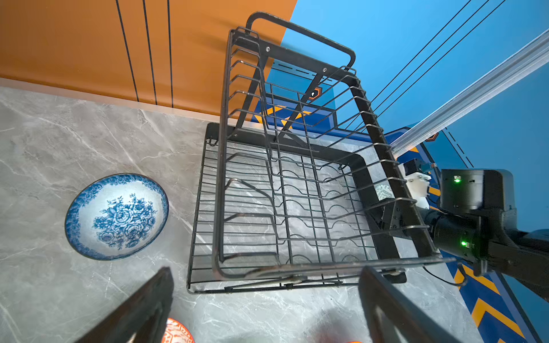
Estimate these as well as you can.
Looking at this photo, is point (x=108, y=56) or point (x=62, y=245) farther from where the picture was taken? Answer in a sentence. Answer: In terms of distance to the camera, between point (x=108, y=56) and point (x=62, y=245) the larger belongs to point (x=108, y=56).
How much distance separates the camera from point (x=105, y=181)? Report lengths in inches. Answer in a sentence. Answer: Seen from the camera, point (x=105, y=181) lies at a depth of 11.3 inches.
Looking at this photo, what's the depth of point (x=333, y=140)? Report lengths in inches. Tell me briefly. Answer: The camera is separated from point (x=333, y=140) by 24.7 inches.
